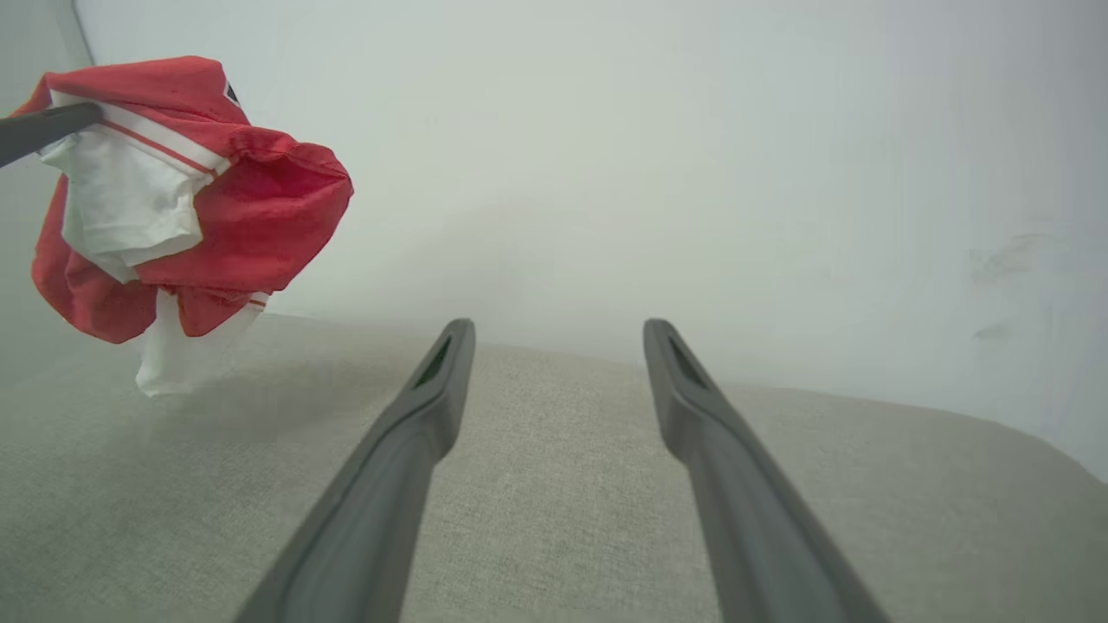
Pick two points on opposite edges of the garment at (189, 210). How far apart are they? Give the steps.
True size ≈ 17.5 cm
Opposite edges: (174, 58), (202, 335)
Apparent size = √((202 - 174)² + (335 - 58)²) = 278 px
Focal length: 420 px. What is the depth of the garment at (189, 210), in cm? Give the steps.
Distance from the camera = focal length × true size / apparent size = 420 × 17.5 / 278 = 26.4 cm
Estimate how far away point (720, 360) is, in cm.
61.6
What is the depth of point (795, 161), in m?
0.495
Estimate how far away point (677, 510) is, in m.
0.286
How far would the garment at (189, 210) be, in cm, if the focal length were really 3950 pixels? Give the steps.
Distance from the camera = focal length × true size / apparent size = 3950 × 17.5 / 278 = 248.7 cm
